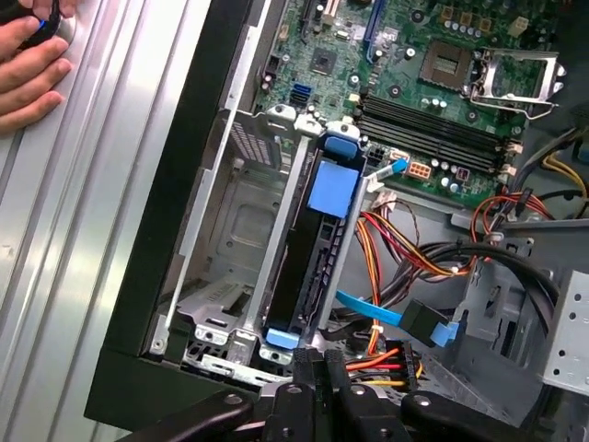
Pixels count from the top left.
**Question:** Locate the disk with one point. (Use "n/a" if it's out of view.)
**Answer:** (308, 276)

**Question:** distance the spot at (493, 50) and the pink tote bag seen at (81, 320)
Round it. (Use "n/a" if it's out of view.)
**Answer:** n/a

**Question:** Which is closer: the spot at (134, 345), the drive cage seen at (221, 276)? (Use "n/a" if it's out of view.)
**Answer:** The spot at (134, 345)

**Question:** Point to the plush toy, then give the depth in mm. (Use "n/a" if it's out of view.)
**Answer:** n/a

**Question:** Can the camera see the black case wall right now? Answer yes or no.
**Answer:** Yes

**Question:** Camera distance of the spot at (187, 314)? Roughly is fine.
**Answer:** 190 mm

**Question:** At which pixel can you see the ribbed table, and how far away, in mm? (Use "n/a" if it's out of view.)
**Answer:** (83, 229), 350 mm

